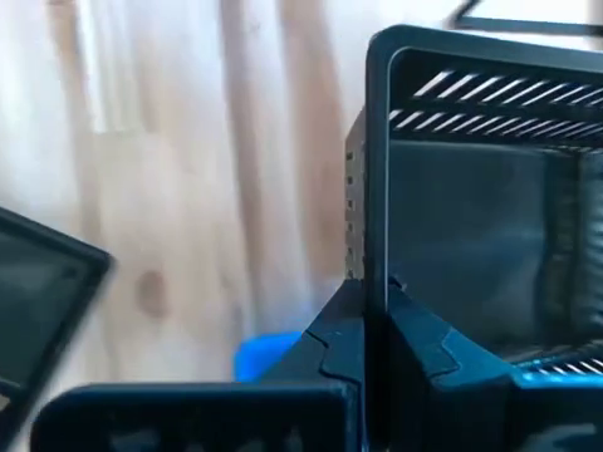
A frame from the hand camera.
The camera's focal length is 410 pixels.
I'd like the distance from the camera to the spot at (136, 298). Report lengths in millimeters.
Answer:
269
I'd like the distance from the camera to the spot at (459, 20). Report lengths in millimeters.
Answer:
350
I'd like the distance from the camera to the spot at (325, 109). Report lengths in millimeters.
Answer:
311
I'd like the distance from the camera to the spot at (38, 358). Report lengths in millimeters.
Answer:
251
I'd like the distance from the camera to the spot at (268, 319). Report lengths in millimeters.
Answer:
295
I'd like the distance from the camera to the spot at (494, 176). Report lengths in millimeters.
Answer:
185
